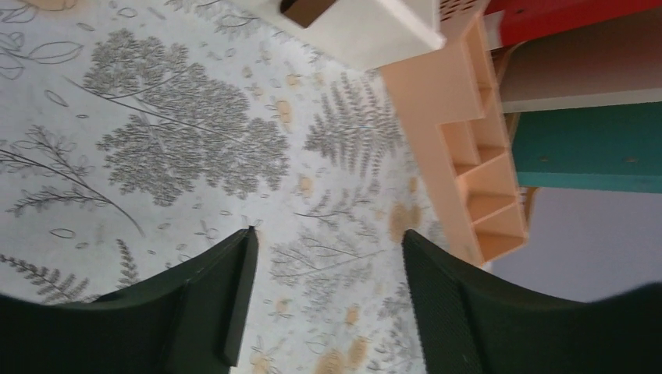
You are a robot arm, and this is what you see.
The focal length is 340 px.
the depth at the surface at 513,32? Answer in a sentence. The distance between the lens and the surface at 513,32 is 33.9 centimetres.
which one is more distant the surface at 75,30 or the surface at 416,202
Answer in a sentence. From the camera's viewpoint, the farther of the surface at 75,30 and the surface at 416,202 is the surface at 416,202.
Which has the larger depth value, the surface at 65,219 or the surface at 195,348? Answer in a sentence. Of the two, the surface at 65,219 and the surface at 195,348, the farther is the surface at 65,219.
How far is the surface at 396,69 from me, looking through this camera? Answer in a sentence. From where the picture was taken, the surface at 396,69 is about 33.9 centimetres away.
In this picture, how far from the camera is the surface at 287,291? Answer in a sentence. The range from the camera to the surface at 287,291 is 24.8 centimetres.
